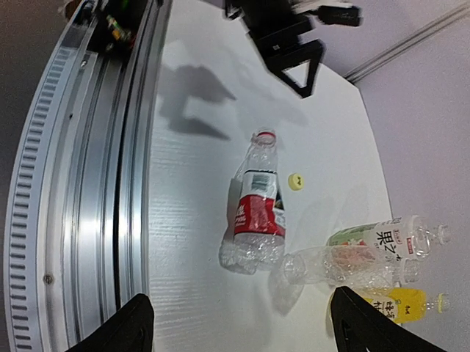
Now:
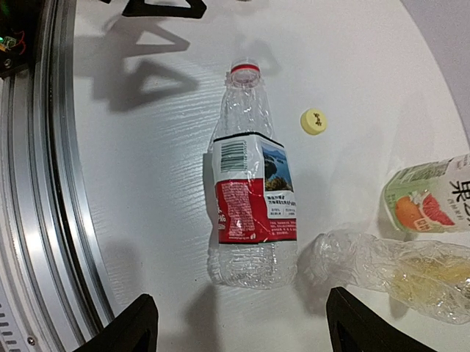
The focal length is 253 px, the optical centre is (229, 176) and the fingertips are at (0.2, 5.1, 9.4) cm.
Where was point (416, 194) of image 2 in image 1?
[353, 241]
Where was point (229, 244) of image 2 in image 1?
[248, 233]
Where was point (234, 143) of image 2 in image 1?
[262, 175]
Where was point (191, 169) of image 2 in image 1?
[220, 186]
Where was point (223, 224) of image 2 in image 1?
[242, 222]
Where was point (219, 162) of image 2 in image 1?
[250, 184]
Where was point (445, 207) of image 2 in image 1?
[371, 248]
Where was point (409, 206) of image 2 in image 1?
[347, 248]
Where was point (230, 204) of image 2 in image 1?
[253, 209]
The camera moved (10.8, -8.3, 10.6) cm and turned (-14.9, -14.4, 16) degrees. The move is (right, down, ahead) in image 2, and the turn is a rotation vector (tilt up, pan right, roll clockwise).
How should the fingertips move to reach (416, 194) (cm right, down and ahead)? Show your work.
Match in image 1: (353, 241)
Lens distortion: large, but it mostly cancels out here
With the camera's turn undone = (353, 241) rotated by (14.9, 14.4, -16) degrees = (448, 128)
Shift in y = 128 - 194 = -66 px
Pixels from centre = 128 - 176 = -48 px
Depth = (focal length * move down - pixels from centre * move ahead) / shift = (253 * (-8.3) - (-48) * 10.6) / (-66) = (-2099.9 - (-508.8)) / (-66) = -1591.1 / (-66) = 24.1 cm
Right of the camera ~ 22.0 cm
Down from the camera ~ 2.2 cm
From the fingertips = (right, down, depth) - fingertips = (22.0, 2.2, 24.1) - (0.2, 5.1, 9.4) = (21.8, -2.9, 14.7) cm
If I closed now, would that point be between the fingertips? no
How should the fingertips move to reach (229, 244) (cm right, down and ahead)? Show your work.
Match in image 1: (248, 233)
Lens distortion: small
With the camera's turn undone = (248, 233) rotated by (14.9, 14.4, -16) degrees = (320, 151)
Shift in y = 151 - 244 = -93 px
Pixels from centre = 151 - 176 = -25 px
Depth = (focal length * move down - pixels from centre * move ahead) / shift = (253 * (-8.3) - (-25) * 10.6) / (-93) = (-2099.9 - (-265)) / (-93) = -1834.9 / (-93) = 19.7 cm
Right of the camera ~ 0.0 cm
Down from the camera ~ 5.5 cm
From the fingertips = (right, down, depth) - fingertips = (0.0, 5.5, 19.7) - (0.2, 5.1, 9.4) = (-0.2, 0.4, 10.3) cm
If I closed now, would that point be between the fingertips? no
